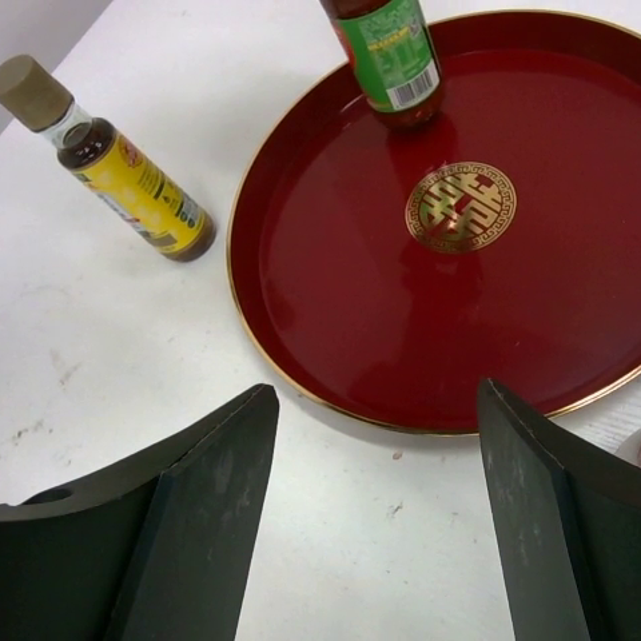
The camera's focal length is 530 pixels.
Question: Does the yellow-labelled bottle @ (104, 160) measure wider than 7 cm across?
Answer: No

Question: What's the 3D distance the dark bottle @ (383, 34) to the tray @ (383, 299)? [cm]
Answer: 14.7

